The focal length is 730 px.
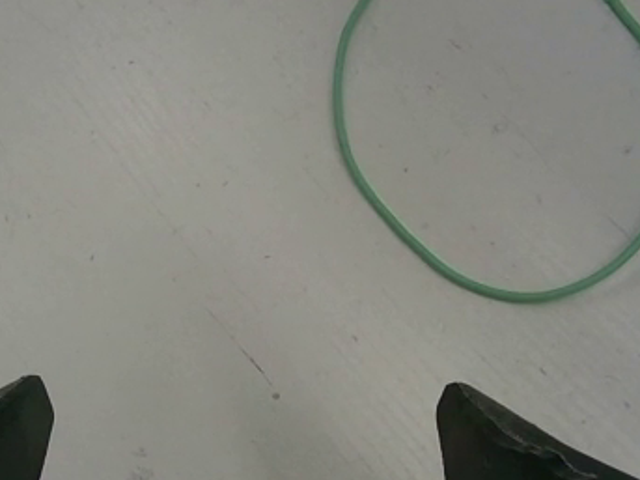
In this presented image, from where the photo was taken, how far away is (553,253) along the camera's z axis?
26.8cm

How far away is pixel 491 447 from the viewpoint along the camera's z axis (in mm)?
118

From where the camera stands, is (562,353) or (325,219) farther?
(325,219)

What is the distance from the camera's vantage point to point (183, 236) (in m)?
0.279

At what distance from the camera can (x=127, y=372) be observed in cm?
26.0

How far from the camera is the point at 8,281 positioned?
0.905 ft

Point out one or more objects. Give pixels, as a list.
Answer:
- cable [340, 122]

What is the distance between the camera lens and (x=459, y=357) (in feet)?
0.840

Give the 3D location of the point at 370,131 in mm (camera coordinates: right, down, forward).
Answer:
(19, -41, 290)

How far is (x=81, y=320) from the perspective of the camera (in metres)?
0.268

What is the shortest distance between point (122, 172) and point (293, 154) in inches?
2.69

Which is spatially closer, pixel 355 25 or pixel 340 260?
pixel 340 260

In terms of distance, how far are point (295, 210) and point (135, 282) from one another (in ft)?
0.219

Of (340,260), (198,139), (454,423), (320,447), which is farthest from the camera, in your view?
(198,139)

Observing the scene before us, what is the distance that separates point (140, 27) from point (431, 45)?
12.1cm

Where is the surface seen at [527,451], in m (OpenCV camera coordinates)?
(0.030, 0.031, 0.106)

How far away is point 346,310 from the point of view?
264mm

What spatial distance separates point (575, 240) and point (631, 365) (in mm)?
48
